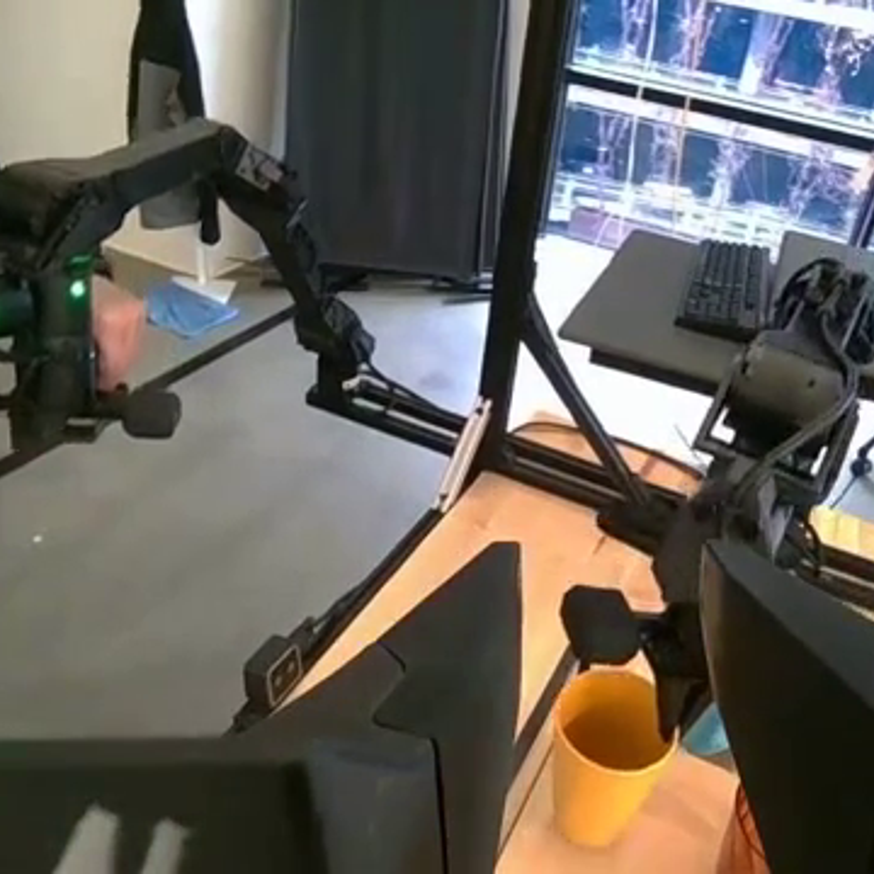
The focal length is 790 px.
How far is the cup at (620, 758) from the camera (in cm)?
57.5
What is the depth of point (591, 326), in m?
1.36
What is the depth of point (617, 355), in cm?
128.9
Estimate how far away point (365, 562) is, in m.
2.09
